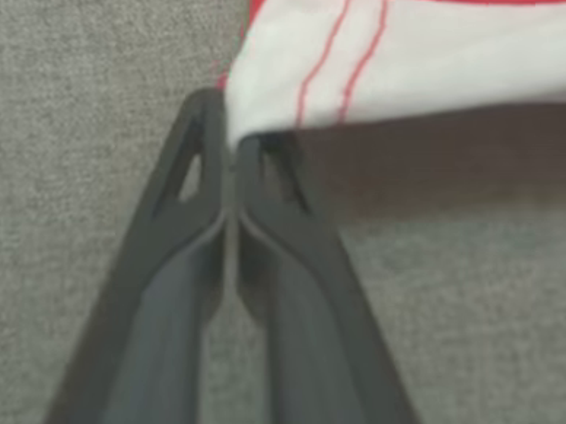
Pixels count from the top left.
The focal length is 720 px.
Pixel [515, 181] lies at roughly 5.4 inches from the camera.
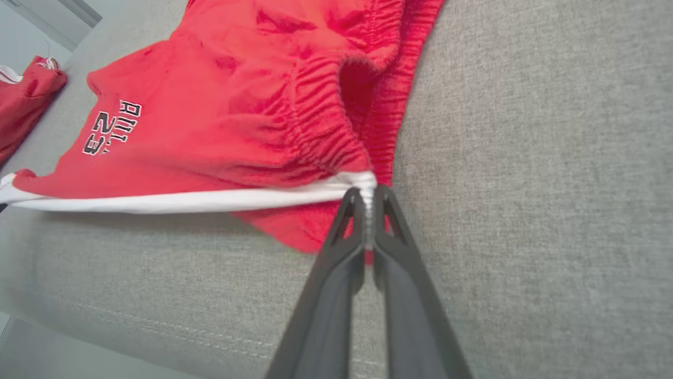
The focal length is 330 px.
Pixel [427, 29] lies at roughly 5.8 inches from the camera.
